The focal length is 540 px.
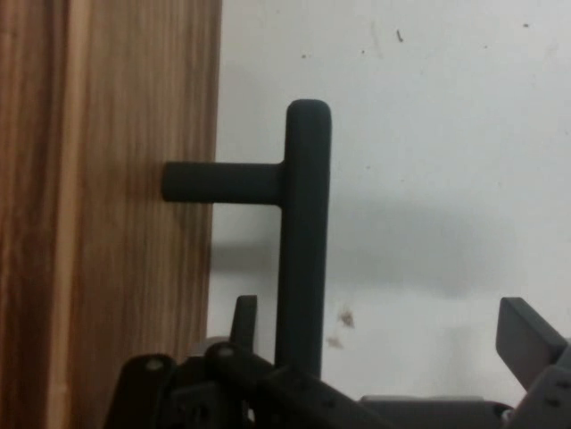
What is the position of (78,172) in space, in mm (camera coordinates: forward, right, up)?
(129, -49, 10)

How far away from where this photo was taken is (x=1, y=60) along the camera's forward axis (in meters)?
0.113

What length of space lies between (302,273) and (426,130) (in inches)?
4.16

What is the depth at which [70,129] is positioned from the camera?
12.7 cm

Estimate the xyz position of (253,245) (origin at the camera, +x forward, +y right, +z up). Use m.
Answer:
(0.248, -0.015, -0.014)

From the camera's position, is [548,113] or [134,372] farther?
[548,113]

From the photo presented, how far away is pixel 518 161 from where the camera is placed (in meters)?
0.232

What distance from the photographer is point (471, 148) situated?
23.5 centimetres

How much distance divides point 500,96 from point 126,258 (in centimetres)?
17.1

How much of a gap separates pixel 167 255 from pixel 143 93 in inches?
2.24

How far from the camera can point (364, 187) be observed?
242 millimetres

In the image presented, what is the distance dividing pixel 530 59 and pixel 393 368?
0.478 feet

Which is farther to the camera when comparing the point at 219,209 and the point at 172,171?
the point at 219,209

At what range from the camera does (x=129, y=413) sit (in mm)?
102

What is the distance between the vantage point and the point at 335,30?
0.246m

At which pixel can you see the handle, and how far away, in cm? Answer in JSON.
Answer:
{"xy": [302, 233], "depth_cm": 17.0}

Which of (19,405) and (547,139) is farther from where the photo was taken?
(547,139)

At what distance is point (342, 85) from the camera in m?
0.245
